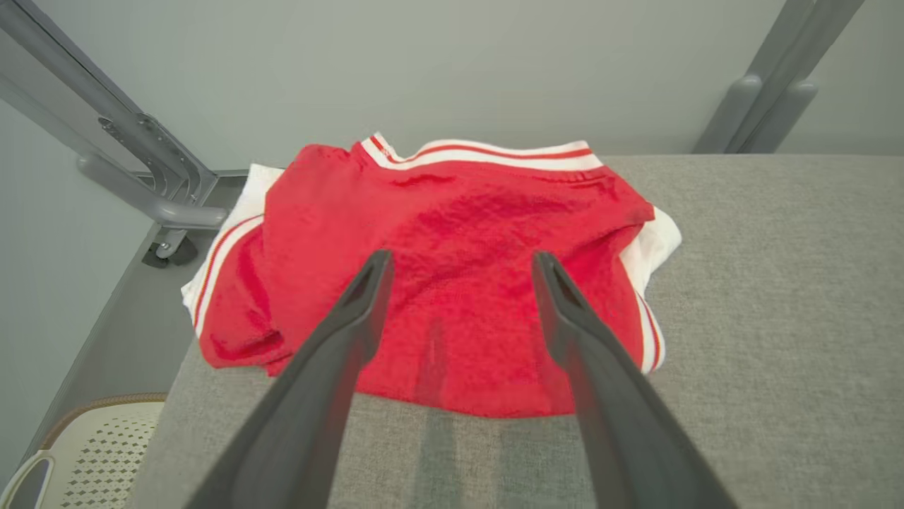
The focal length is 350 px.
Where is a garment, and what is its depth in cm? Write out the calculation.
Location: (472, 203)
Edge pixels: (426, 404), (436, 142)
Size in pixels = sqrt((436 - 426)^2 + (404 - 142)^2) = 262 px
Real size: about 13.3 cm
Depth = focal length * real size / size in pixels = 350 * 13.3 / 262 = 17.8 cm
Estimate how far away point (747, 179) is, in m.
0.22
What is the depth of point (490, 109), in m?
0.53
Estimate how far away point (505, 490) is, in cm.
14.9
